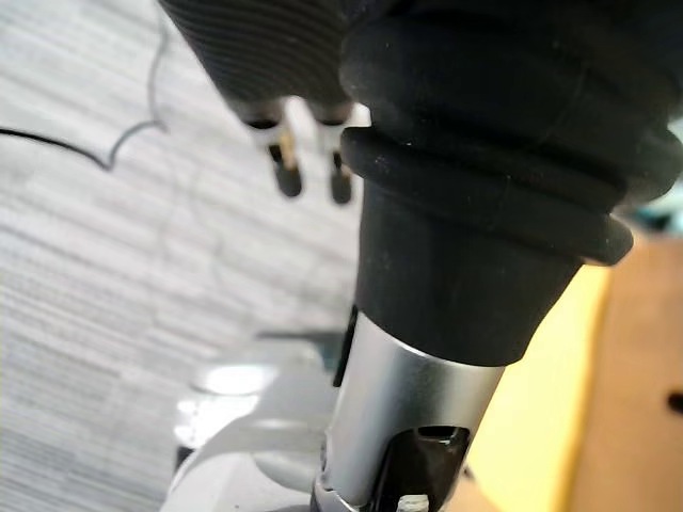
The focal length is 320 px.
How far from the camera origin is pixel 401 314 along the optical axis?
0.075m

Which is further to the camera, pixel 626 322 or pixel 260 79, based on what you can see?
pixel 626 322

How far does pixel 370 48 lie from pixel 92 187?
0.635 m

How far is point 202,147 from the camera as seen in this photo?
1.874ft

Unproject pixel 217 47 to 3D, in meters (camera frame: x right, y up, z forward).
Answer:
(-0.034, 0.056, 0.082)

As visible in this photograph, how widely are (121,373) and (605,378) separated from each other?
2.276 feet

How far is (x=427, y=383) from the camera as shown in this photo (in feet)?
0.254

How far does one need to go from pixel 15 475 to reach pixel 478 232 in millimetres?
694

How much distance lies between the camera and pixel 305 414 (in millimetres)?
185

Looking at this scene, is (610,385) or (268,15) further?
(610,385)

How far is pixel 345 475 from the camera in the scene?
9.5 centimetres

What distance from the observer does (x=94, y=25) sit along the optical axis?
56.7cm

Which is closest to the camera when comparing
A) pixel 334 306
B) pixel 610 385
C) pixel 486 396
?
pixel 486 396

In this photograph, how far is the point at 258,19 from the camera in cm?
7.4

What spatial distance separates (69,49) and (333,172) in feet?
2.198

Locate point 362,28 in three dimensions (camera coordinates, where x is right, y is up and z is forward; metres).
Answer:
(0.002, 0.046, 0.063)

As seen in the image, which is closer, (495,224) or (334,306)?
(495,224)

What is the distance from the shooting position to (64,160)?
0.522 m

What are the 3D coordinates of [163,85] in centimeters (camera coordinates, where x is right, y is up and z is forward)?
(-33.5, 32.2, 57.7)

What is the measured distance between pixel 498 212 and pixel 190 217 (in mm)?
575

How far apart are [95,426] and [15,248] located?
299 millimetres

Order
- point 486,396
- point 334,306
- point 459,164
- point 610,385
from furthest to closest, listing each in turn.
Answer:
1. point 334,306
2. point 610,385
3. point 486,396
4. point 459,164

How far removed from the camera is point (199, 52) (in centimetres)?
8.6
